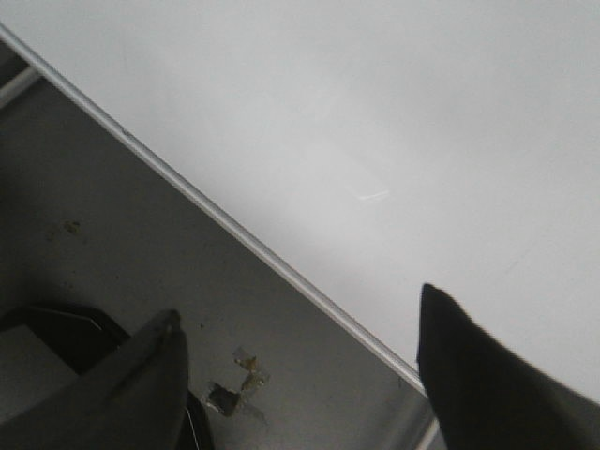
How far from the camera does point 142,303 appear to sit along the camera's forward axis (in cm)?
110.5

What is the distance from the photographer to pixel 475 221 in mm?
341

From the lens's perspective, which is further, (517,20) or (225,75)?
(225,75)

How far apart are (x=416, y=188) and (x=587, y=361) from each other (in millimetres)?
181

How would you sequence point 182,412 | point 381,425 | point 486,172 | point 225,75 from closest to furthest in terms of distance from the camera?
1. point 182,412
2. point 486,172
3. point 225,75
4. point 381,425

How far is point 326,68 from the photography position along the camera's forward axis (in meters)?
0.345

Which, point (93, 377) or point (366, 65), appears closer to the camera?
point (93, 377)

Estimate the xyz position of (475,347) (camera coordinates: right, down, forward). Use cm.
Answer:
(3.4, 2.5, 8.8)

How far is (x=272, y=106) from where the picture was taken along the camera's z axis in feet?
1.257

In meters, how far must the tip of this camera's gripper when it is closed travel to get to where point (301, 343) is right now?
1.048

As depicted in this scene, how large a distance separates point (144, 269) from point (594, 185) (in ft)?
3.344

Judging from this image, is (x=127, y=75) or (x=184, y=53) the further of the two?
(x=127, y=75)

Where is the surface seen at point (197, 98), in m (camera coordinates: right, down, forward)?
(-0.090, -0.104, 0.416)

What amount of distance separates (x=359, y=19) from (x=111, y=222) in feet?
3.262

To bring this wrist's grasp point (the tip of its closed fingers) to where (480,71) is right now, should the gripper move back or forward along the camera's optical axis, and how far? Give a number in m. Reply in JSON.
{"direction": "forward", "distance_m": 0.178}

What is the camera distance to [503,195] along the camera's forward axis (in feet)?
1.057

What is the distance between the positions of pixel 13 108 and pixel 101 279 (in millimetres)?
529

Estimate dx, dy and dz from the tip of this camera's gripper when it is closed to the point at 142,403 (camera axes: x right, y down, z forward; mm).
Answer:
(-32, 3, -30)

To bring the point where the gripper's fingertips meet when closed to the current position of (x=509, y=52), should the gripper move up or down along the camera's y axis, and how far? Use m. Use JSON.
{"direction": "up", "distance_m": 0.130}

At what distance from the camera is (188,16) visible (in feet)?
1.253

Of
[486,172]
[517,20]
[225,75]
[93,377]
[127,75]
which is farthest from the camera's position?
[127,75]

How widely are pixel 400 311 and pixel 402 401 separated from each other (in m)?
0.809

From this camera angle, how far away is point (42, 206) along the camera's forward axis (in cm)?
115.2

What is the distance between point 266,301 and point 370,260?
0.772 metres

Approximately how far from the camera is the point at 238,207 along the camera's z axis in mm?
454

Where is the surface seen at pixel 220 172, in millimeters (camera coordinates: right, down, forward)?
(-73, -41, 444)

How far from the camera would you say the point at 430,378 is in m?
0.108
